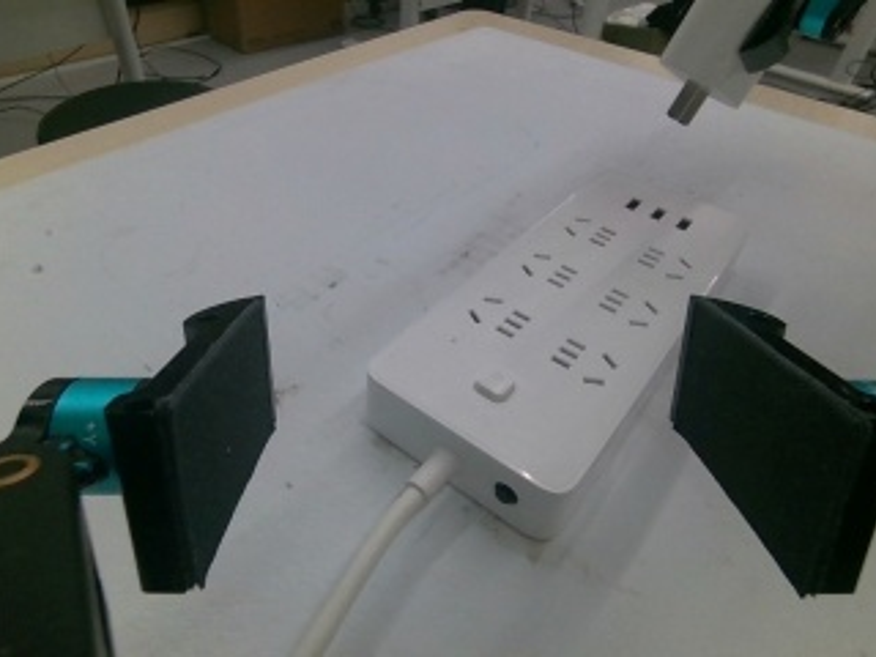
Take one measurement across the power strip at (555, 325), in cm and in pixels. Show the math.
Real size ~ 8.5 cm
Opposite edges: (480, 273), (644, 387)
Apparent size = sqrt((644 - 480)**2 + (387 - 273)**2) = 200 px
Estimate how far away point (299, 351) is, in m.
0.266
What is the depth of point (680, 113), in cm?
25.7
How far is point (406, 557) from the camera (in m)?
0.197
